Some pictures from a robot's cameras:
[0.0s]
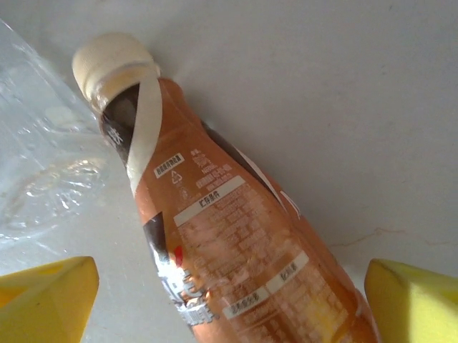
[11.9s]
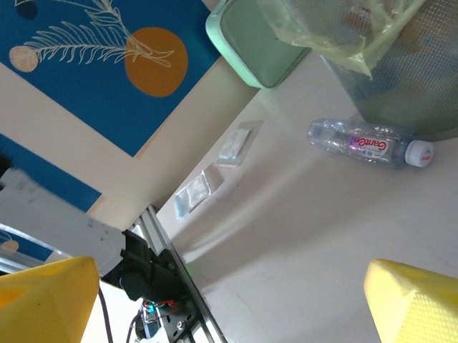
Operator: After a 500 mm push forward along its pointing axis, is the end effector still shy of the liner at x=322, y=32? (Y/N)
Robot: N.
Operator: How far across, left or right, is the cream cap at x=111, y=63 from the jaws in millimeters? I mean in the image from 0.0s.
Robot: Left by 47 mm.
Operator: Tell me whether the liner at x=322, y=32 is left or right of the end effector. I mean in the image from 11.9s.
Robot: Right.
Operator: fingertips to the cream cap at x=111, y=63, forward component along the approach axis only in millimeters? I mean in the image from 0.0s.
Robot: 46 mm.
